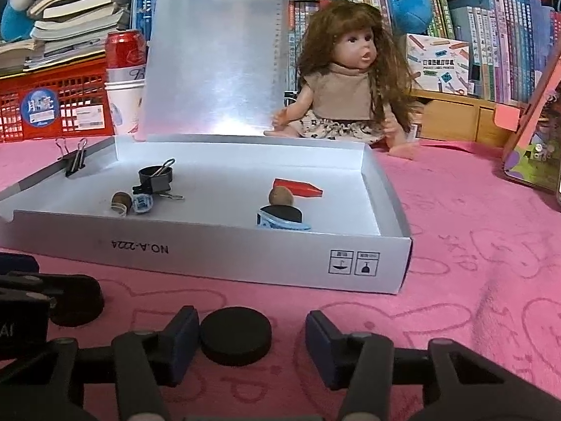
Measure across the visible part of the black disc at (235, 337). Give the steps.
Real size ~ 2.7 cm
Edge pixels: (235, 306), (235, 366)
Apparent size = 366 - 306 = 60 px
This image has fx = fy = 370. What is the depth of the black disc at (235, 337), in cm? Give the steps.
Distance = focal length * real size / apparent size = 370 * 2.7 / 60 = 16.7 cm
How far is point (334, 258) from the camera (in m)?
0.19
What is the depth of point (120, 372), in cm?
7.4
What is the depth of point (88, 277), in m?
0.17
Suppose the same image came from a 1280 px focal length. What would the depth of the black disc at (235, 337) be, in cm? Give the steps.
Distance = focal length * real size / apparent size = 1280 * 2.7 / 60 = 57.6 cm
